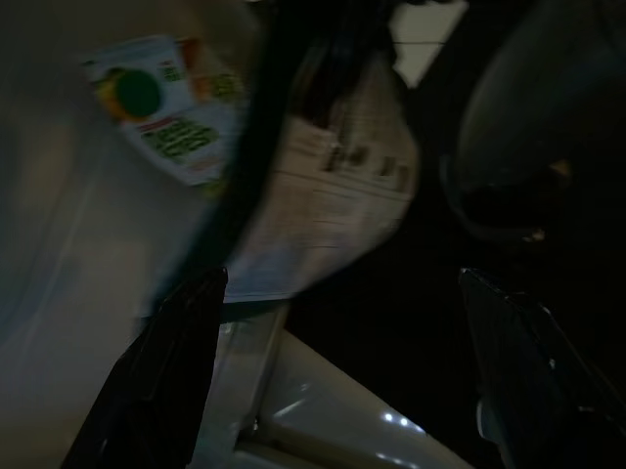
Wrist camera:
range to the point at x=519, y=412 (centimeters)	7.7
d(the point at x=525, y=375, the point at x=286, y=383) (centimeters)	72.9
the point at x=240, y=447 vs the point at x=174, y=294 nearer	point at x=174, y=294
